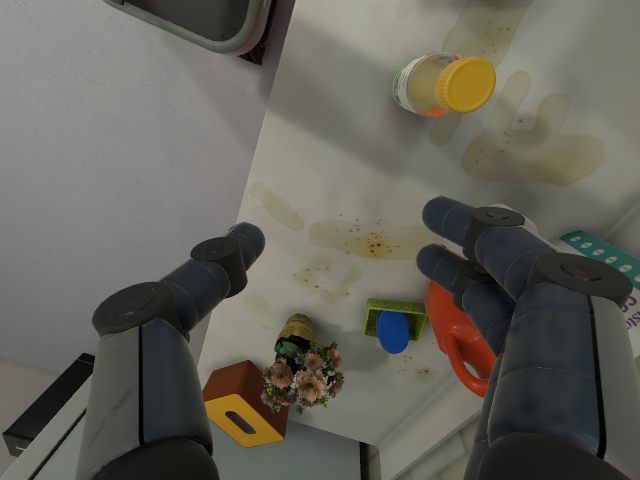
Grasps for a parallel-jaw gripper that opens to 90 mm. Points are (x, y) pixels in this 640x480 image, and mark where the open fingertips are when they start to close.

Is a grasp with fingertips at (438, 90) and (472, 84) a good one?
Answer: No

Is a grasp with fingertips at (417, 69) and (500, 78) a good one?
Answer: Yes

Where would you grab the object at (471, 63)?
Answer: [[446, 124], [464, 43]]

